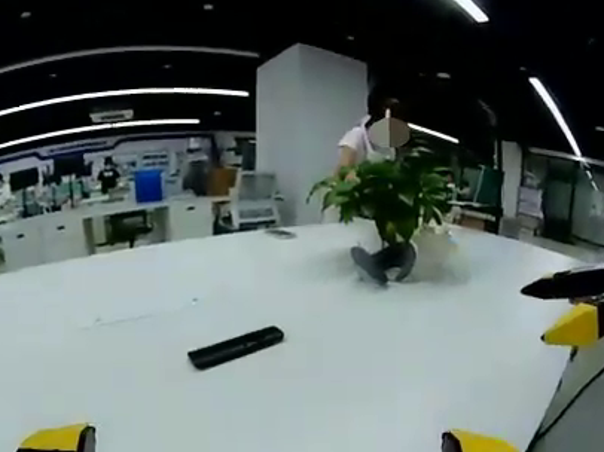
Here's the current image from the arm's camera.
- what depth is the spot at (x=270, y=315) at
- 54.5 cm
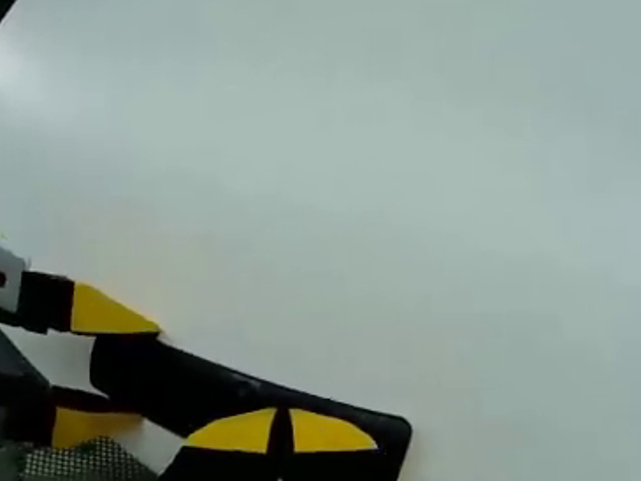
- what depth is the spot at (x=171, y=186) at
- 18.1 cm
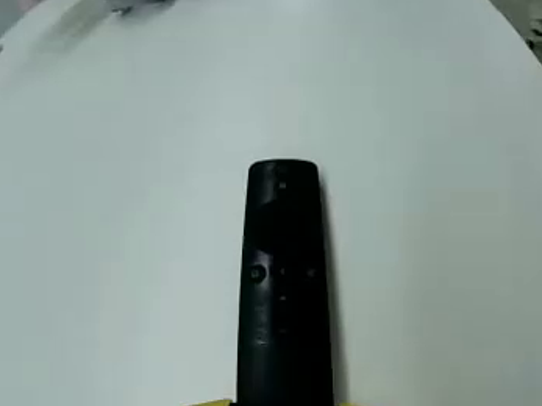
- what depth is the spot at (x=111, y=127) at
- 24.2 cm
